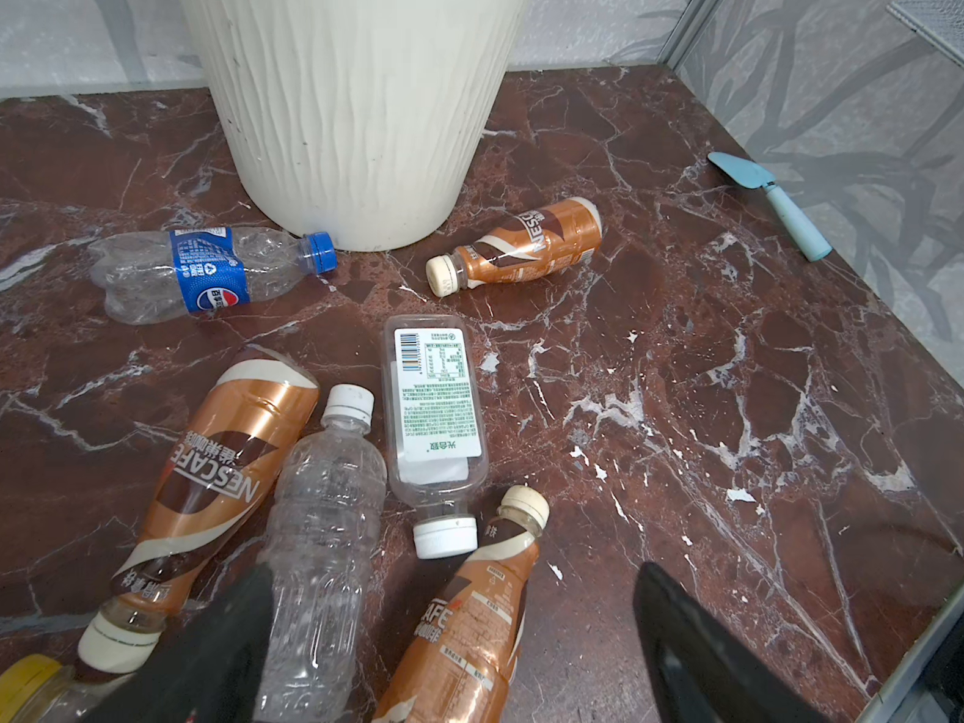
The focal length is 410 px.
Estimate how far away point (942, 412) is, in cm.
47.0
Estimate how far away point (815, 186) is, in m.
0.62
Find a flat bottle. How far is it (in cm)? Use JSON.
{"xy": [434, 409], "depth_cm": 28.5}
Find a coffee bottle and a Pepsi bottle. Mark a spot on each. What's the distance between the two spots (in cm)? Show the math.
Coffee bottle: pixel (465, 624), depth ≈ 22.1 cm
Pepsi bottle: pixel (199, 275), depth ≈ 28.0 cm
Offset across the image ≈ 25.8 cm
Depth offset = 28.0 - 22.1 = 5.9 cm
Straight-line distance = √(offset across the image² + depth offset²) = √(25.8² + 5.9²) = 26.5 cm
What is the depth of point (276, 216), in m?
0.36
